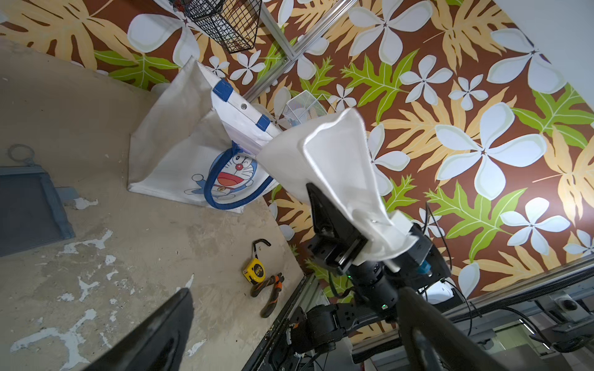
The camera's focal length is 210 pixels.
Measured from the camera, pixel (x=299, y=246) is 859 millimetres away.
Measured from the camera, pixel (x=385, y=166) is 725 millimetres away.
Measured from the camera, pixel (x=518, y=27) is 588 millimetres away.
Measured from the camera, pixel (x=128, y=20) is 460 millimetres away.
